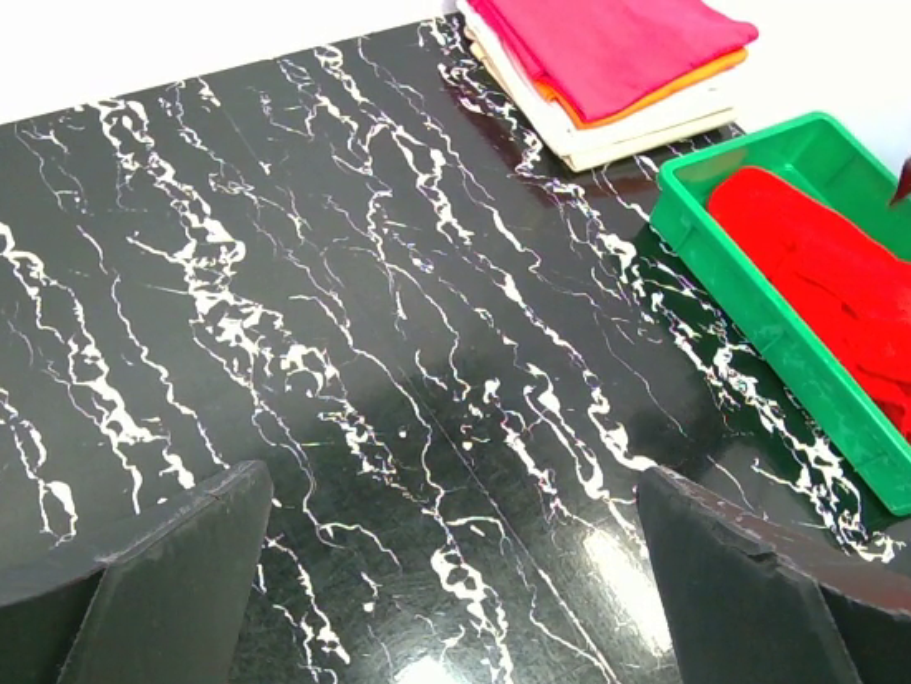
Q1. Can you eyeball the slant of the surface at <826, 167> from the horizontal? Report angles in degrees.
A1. 88

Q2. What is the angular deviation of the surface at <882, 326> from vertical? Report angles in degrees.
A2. 63

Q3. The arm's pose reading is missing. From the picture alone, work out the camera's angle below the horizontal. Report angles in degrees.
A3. 56

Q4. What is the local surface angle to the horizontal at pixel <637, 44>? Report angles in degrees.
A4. 12

